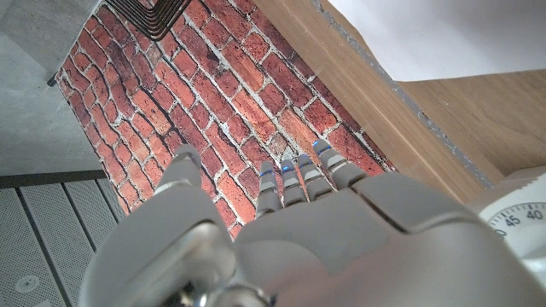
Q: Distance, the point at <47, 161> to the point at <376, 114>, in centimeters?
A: Looks like 180.3 cm.
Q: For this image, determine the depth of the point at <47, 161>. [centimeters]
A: I'd say 119.3 cm.
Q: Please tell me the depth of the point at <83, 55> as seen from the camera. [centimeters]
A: 80.8 cm, roughly.
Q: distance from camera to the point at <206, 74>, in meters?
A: Close to 0.633 m.
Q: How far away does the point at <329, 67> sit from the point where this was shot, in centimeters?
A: I'd say 41.2 cm.
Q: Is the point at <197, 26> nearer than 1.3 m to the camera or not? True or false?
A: true
